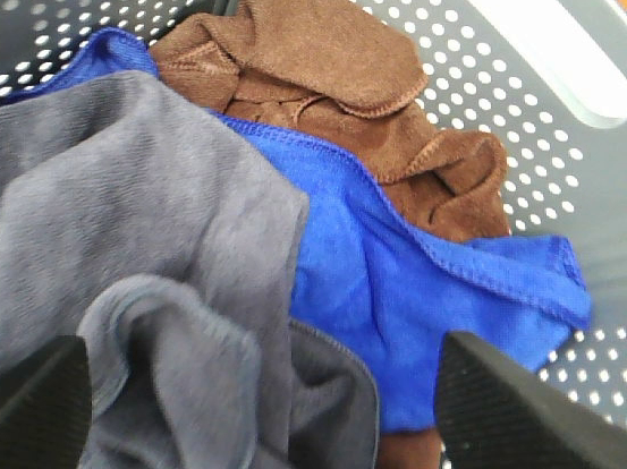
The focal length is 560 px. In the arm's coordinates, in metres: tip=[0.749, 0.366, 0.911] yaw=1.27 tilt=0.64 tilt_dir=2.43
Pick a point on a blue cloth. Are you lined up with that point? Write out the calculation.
Blue cloth: at (389, 287)
Where the gripper would land if lowered vertically: (207, 365)
Offset right in the picture ≈ 0.104 m
Offset up in the picture ≈ 0.035 m
Picture right, in the arm's axes = (cos(yaw), sin(yaw)) = (cos(1.27), sin(1.27)) = (0.296, 0.955)
Picture up, in the arm's axes = (-sin(yaw), cos(yaw)) = (-0.955, 0.296)
Move = offset right × picture right + offset up × picture up = 0.104 × (0.296, 0.955) + 0.035 × (-0.955, 0.296) = (-0.003, 0.110) m
Goal = tip + move = (0.749, 0.366) + (-0.003, 0.110) = (0.746, 0.476) m
Length of the move = √((-0.003)² + 0.110²) = 0.110 m
Lined up (within 0.02 m)? 0.110 ≥ 0.02, so no
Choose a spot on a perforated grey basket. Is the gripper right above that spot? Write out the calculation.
Perforated grey basket: at (536, 150)
Where the gripper would land if lowered vertically: (207, 365)
Offset right in the picture ≈ 0.162 m
Offset up in the picture ≈ 0.099 m
Picture right, in the arm's axes = (cos(yaw), sin(yaw)) = (cos(1.27), sin(1.27)) = (0.296, 0.955)
Picture up, in the arm's axes = (-sin(yaw), cos(yaw)) = (-0.955, 0.296)
Move = offset right × picture right + offset up × picture up = 0.162 × (0.296, 0.955) + 0.099 × (-0.955, 0.296) = (-0.047, 0.184) m
Goal = tip + move = (0.749, 0.366) + (-0.047, 0.184) = (0.702, 0.550) m
Length of the move = √((-0.047)² + 0.184²) = 0.190 m
Lined up (within 0.02 m)? 0.190 ≥ 0.02, so no
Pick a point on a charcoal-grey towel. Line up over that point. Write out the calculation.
Charcoal-grey towel: at (129, 230)
Where the gripper would land if lowered vertically: (207, 365)
Offset right in the picture ≈ -0.022 m
Offset up in the picture ≈ 0.049 m
Picture right, in the arm's axes = (cos(yaw), sin(yaw)) = (cos(1.27), sin(1.27)) = (0.296, 0.955)
Picture up, in the arm's axes = (-sin(yaw), cos(yaw)) = (-0.955, 0.296)
Move = offset right × picture right + offset up × picture up = -0.022 × (0.296, 0.955) + 0.049 × (-0.955, 0.296) = (-0.053, -0.007) m
Goal = tip + move = (0.749, 0.366) + (-0.053, -0.007) = (0.696, 0.359) m
Length of the move = √((-0.053)² + (-0.007)²) = 0.053 m
Already lined up (within 0.02 m)? 0.053 ≥ 0.02, so no
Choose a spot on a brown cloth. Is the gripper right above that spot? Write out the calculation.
Brown cloth: at (332, 82)
Where the gripper would land if lowered vertically: (207, 365)
Offset right in the picture ≈ 0.071 m
Offset up in the picture ≈ 0.133 m
Picture right, in the arm's axes = (cos(yaw), sin(yaw)) = (cos(1.27), sin(1.27)) = (0.296, 0.955)
Picture up, in the arm's axes = (-sin(yaw), cos(yaw)) = (-0.955, 0.296)
Move = offset right × picture right + offset up × picture up = 0.071 × (0.296, 0.955) + 0.133 × (-0.955, 0.296) = (-0.106, 0.107) m
Goal = tip + move = (0.749, 0.366) + (-0.106, 0.107) = (0.643, 0.473) m
Length of the move = √((-0.106)² + 0.107²) = 0.151 m
Lined up (within 0.02 m)? 0.151 ≥ 0.02, so no
